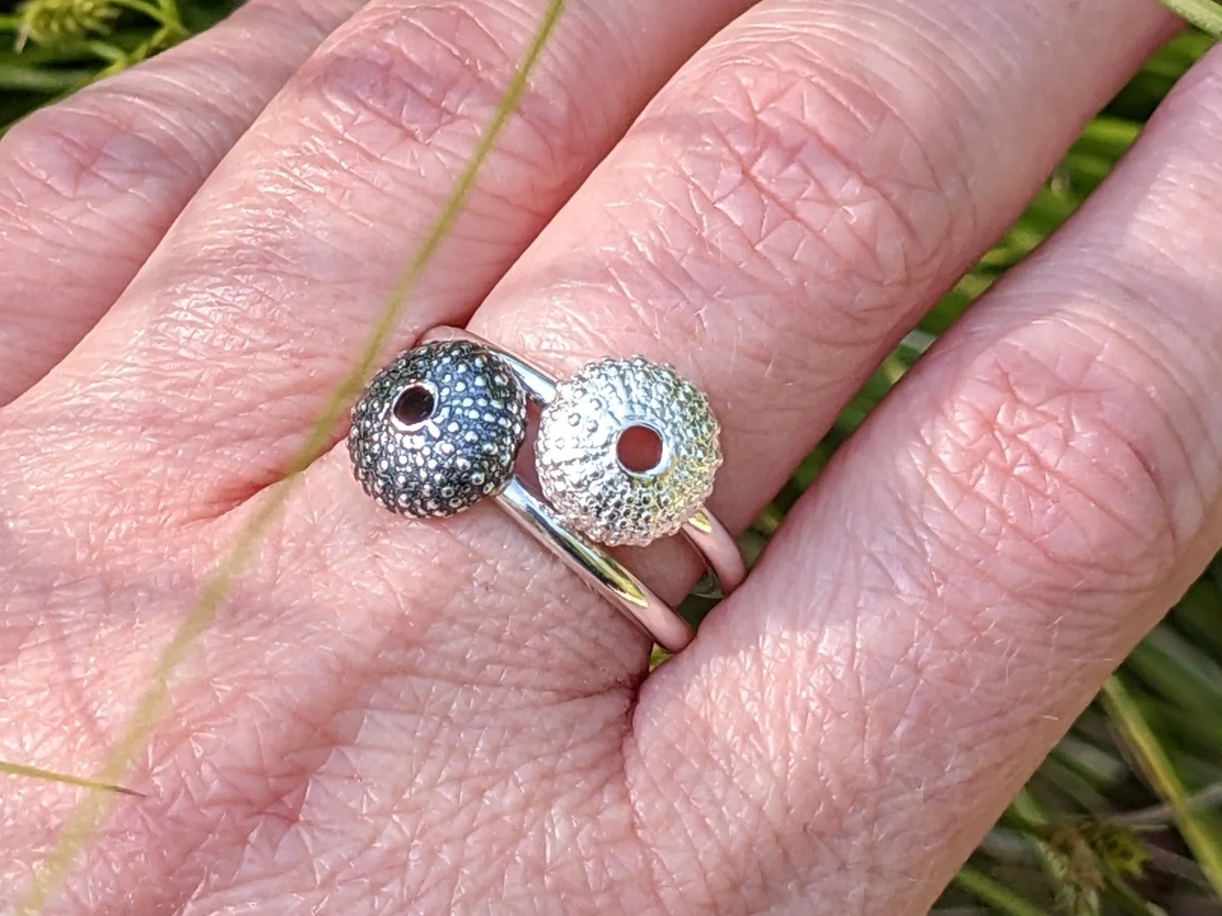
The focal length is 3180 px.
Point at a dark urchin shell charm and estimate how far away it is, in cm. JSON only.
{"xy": [439, 430], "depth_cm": 17.3}
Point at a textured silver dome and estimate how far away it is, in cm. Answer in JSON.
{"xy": [601, 445], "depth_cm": 17.1}
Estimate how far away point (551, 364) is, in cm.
17.8
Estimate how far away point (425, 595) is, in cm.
17.6
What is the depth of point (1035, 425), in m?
0.18
